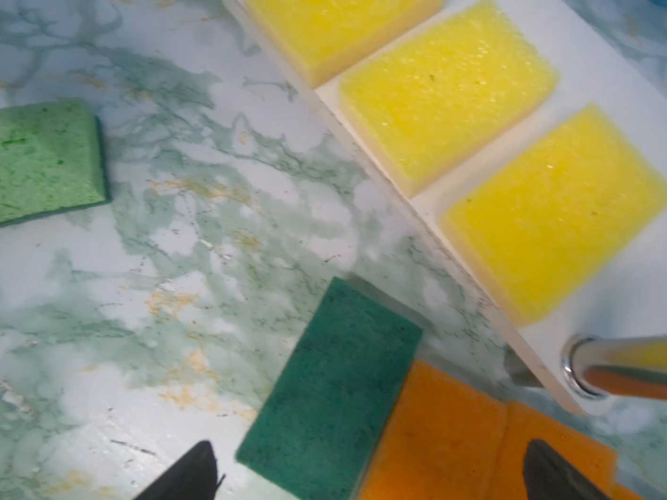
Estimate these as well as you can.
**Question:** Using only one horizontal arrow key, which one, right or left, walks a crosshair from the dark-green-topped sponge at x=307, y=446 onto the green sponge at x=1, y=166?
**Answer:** left

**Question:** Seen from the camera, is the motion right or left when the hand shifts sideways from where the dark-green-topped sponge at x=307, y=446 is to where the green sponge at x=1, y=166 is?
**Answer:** left

